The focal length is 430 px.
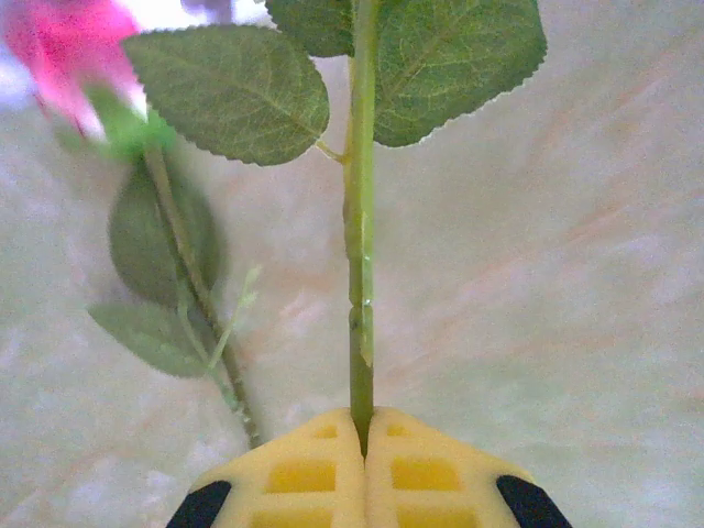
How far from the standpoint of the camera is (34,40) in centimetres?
16.9

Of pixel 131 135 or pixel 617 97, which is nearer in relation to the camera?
pixel 131 135

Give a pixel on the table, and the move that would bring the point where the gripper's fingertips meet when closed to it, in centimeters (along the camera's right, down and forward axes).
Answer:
(572, 275), offset (9.0, -3.2, 8.7)

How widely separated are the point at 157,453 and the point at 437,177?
0.533ft

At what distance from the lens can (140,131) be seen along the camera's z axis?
0.574 feet

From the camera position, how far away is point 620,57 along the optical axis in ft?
0.668

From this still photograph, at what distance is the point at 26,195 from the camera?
0.633 ft

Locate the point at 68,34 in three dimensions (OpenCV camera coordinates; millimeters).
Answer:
(-113, -91, 168)

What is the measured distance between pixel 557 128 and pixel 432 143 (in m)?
0.058

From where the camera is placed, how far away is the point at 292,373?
0.173 meters

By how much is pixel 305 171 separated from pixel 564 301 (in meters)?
0.125

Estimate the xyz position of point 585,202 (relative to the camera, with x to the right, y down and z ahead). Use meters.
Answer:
(0.101, -0.027, 0.187)

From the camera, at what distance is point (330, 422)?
8.4cm

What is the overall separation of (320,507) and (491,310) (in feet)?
0.439

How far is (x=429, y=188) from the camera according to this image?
19.0 cm

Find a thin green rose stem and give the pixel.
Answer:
(360, 275)

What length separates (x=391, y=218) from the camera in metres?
0.187

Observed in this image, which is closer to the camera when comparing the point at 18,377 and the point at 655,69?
the point at 18,377
